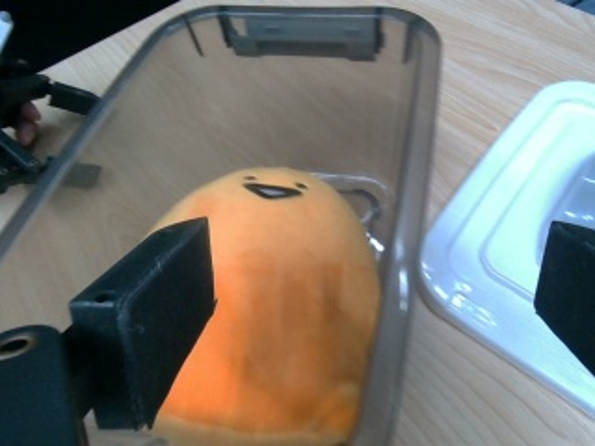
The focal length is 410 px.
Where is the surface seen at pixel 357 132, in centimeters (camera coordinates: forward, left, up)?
(34.4, -5.3, 7.7)

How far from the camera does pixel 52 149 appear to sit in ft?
1.320

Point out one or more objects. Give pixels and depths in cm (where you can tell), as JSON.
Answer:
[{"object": "plush", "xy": [283, 307]}, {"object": "lid", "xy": [594, 207], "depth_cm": 22.0}]

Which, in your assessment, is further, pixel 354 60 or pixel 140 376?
pixel 354 60

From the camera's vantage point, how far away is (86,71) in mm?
466

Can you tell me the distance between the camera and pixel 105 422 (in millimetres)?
70

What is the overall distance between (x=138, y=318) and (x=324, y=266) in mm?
103

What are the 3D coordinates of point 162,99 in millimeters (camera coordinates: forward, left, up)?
(265, 85, 79)

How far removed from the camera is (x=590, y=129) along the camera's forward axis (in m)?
0.301

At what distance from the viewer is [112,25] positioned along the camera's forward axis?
63.4 centimetres

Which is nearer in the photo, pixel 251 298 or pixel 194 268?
pixel 194 268

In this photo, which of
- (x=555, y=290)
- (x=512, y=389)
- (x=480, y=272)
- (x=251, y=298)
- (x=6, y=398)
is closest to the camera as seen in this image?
(x=6, y=398)

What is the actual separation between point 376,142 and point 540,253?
0.152 m

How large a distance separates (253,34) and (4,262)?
0.589 ft

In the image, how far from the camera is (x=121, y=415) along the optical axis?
69 millimetres

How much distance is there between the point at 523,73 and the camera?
348mm

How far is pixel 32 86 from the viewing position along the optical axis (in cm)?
37.1

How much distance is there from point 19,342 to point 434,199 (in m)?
0.273
